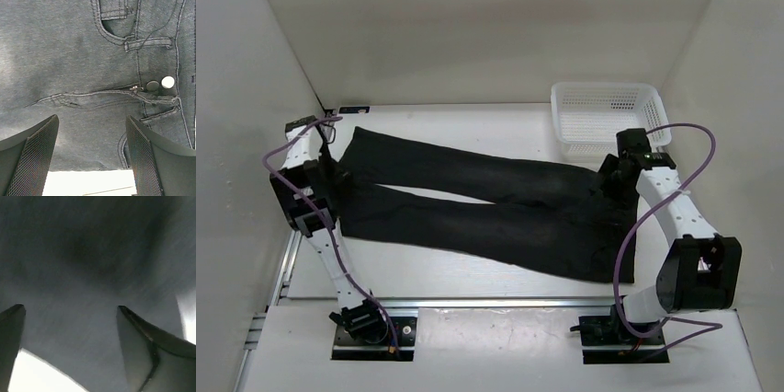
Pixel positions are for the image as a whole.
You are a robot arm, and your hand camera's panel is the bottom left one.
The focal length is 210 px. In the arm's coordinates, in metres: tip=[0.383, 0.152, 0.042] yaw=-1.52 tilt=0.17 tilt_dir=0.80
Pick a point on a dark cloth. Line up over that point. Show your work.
Dark cloth: pixel (86, 236)
Where the gripper would land: (76, 282)
Gap right in the picture: about 0.008 m
Gap up in the picture: about 0.044 m
Picture right, in the arm's axes = (cos(yaw), sin(yaw)) = (cos(-1.52), sin(-1.52)) = (0.051, -0.999)
Picture up, in the arm's axes = (-sin(yaw), cos(yaw)) = (0.999, 0.051)
Move = gap right * picture right + gap up * picture up = 0.008 * (0.051, -0.999) + 0.044 * (0.999, 0.051) = (0.044, -0.006) m
New position = tip + move = (0.383, 0.152) + (0.044, -0.006) = (0.427, 0.146) m
Length of the move = sqrt(0.044^2 + (-0.006)^2) = 0.044 m
Lined up before moving (within 0.02 m)? 0.044 >= 0.02, so no
